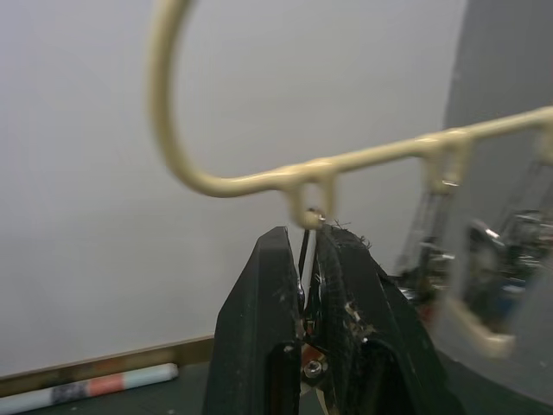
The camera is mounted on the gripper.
From where this photo was taken, how far away is the surface at column 470, row 40? (in mm)
=> 749 mm
Quick one: depth of the surface at column 352, row 283? (in mm)
=> 69 mm
Seen from the camera, which is farther off, the surface at column 324, row 209 or the surface at column 326, row 338?
=> the surface at column 324, row 209
